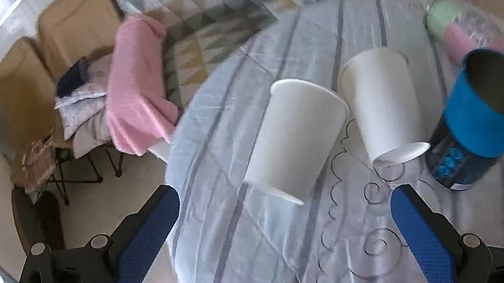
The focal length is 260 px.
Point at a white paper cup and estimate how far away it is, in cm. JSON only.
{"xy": [304, 118], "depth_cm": 19.5}
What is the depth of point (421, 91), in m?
0.25
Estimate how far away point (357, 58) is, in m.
0.21
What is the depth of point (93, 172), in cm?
121.1
